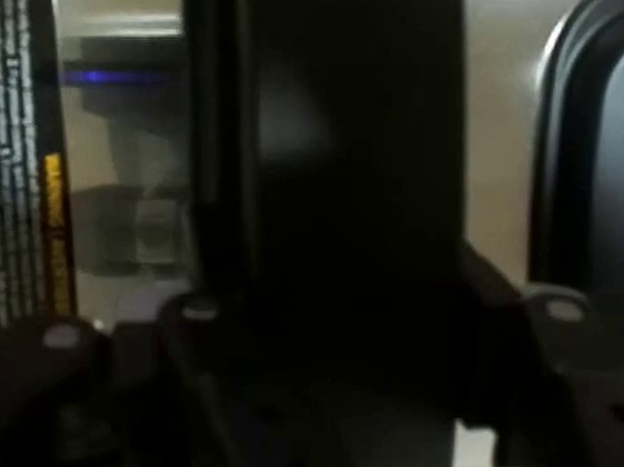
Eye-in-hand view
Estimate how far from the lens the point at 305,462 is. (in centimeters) 9.5 centimetres
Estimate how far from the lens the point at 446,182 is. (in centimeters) 14.2 centimetres
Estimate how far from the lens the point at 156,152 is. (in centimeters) 17.1 centimetres
